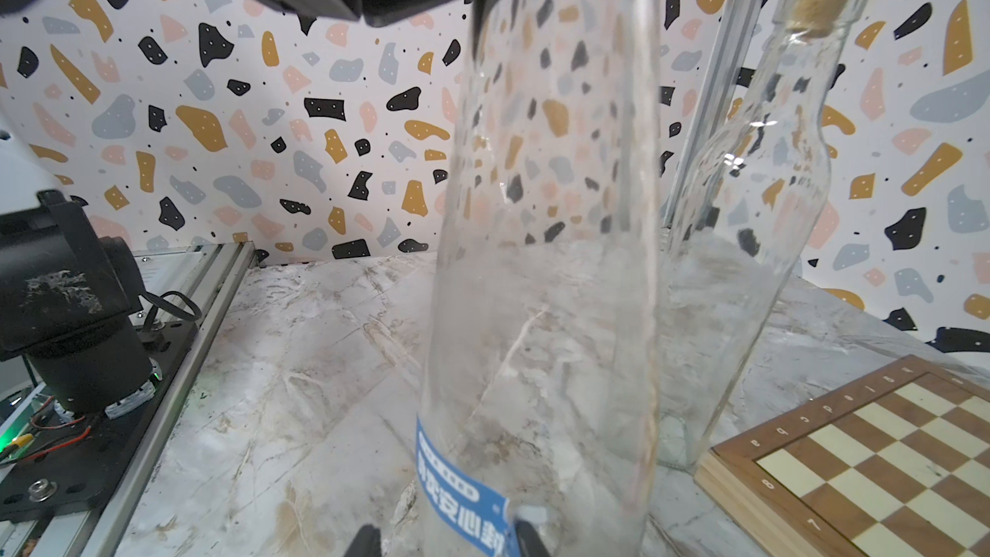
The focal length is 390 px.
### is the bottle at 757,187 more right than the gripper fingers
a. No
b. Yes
b

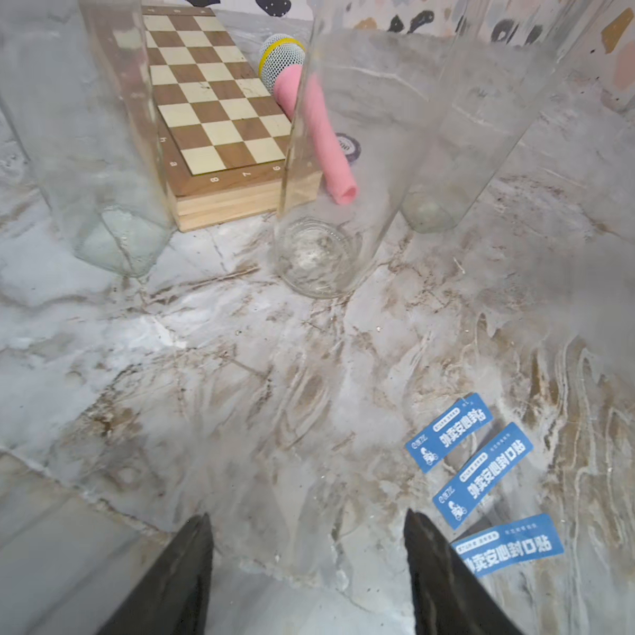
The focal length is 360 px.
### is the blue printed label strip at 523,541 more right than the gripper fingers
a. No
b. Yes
b

